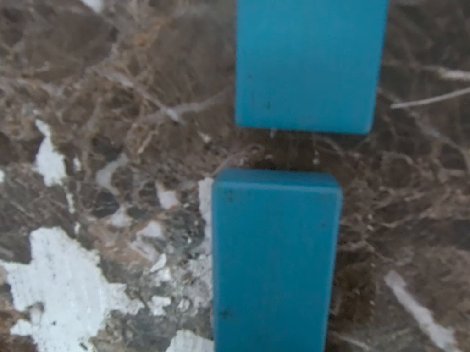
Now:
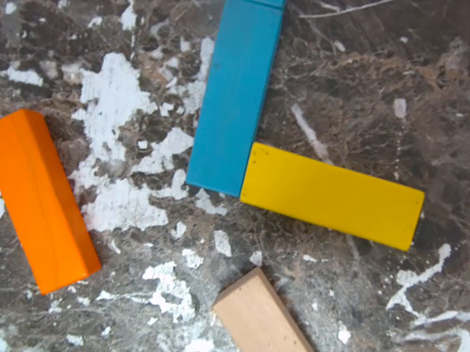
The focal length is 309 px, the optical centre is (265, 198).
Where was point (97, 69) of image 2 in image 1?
[26, 258]
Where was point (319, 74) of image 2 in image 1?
[438, 215]
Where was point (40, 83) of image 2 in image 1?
out of view
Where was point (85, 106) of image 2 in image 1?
[26, 315]
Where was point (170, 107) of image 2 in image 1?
[166, 302]
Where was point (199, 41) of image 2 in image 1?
[193, 187]
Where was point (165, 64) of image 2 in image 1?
[140, 235]
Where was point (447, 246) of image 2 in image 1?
out of view
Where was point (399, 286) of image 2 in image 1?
out of view
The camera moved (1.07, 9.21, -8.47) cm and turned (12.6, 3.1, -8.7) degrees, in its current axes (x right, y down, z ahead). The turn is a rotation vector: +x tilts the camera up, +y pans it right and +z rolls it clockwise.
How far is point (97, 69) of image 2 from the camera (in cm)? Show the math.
In image 1: (26, 258)
Lens distortion: small, but non-square pixels can throw off triangulation
Estimated depth ≈ 17.1 cm
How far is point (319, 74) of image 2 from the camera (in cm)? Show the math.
In image 1: (438, 215)
Lens distortion: small, but non-square pixels can throw off triangulation
Estimated depth ≈ 16.8 cm
